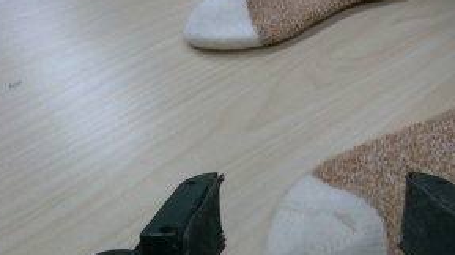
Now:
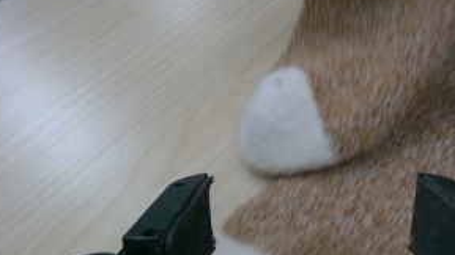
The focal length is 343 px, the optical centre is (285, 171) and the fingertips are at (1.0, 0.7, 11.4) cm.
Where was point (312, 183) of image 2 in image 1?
[400, 150]
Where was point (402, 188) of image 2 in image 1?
out of view
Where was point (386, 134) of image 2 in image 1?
out of view
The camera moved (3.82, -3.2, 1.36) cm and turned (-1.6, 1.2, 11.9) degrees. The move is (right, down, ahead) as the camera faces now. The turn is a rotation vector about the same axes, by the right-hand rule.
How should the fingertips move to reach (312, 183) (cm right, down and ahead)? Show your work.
Same point in image 1: (400, 150)
Lens distortion: small
With the camera's turn undone = (400, 150) rotated by (1.6, -1.2, -11.9) degrees = (385, 118)
Disparity in x = 385 - 312 = 73 px
Pixels from centre = 385 - 285 = 100 px
Depth = (focal length * move right - pixels from centre * move ahead) / disparity = (343 * 3.82 - 100 * 1.36) / 73 = (1310.26 - 136) / 73 = 1174.26 / 73 = 16.1 cm
Right of the camera = (x - centre x) * depth / focal length = (312 - 285) * 16.1 / 343 = 1.3 cm
Down from the camera = (y - centre y) * depth / focal length = (183 - 171) * 16.1 / 343 = 0.6 cm
From the fingertips = (right, down, depth) - fingertips = (1.3, 0.6, 16.1) - (1.0, 0.7, 11.4) = (0.3, -0.1, 4.7) cm
Between the fingers? no
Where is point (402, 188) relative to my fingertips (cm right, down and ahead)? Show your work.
Same point in image 1: out of view, so can't triangulate
Depth ~ 15.2 cm
Right of the camera = (x - centre x) * depth / focal length = (402 - 285) * 15.2 / 343 = 5.2 cm
Down from the camera = (y - centre y) * depth / focal length = (188 - 171) * 15.2 / 343 = 0.8 cm
From the fingertips = (right, down, depth) - fingertips = (5.2, 0.8, 15.2) - (1.0, 0.7, 11.4) = (4.2, 0.1, 3.8) cm
Between the fingers? no
